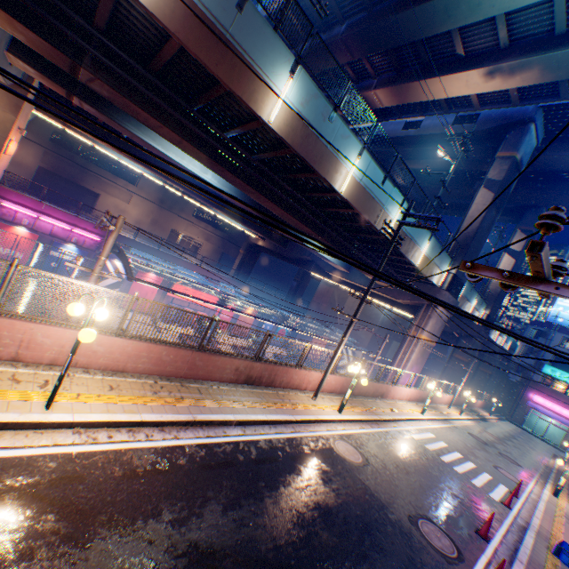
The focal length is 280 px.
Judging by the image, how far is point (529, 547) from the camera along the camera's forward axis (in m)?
9.38

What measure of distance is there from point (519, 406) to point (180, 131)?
5530cm

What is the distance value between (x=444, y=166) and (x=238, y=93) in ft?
105

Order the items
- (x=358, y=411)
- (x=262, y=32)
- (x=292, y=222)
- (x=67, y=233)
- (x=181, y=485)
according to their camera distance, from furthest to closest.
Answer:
(x=67, y=233)
(x=292, y=222)
(x=358, y=411)
(x=262, y=32)
(x=181, y=485)

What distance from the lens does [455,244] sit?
80.2 feet

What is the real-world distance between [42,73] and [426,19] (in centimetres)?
2188

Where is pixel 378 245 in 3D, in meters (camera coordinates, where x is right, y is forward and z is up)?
(6.56, 19.89, 2.70)

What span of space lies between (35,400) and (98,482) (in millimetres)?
2231

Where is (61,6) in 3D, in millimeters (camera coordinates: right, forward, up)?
(-6886, 8797, 8591)

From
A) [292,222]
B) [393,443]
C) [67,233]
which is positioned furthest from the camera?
[67,233]

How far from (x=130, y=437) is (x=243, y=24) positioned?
1224 centimetres

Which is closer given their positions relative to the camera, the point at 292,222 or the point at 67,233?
the point at 292,222

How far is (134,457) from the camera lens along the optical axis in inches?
230

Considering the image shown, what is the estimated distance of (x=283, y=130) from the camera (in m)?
11.2

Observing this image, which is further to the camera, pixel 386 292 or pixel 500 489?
pixel 386 292

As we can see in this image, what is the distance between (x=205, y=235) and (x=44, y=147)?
25097mm

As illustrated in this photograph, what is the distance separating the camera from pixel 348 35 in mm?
21688

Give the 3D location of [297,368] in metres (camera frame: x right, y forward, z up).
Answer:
(0.58, 12.71, -3.75)

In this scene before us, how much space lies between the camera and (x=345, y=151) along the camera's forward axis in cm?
1334

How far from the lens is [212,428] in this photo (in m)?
7.86

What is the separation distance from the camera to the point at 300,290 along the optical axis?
56969 millimetres

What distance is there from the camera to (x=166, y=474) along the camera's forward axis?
19.1 feet

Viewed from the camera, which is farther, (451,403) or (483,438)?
(451,403)
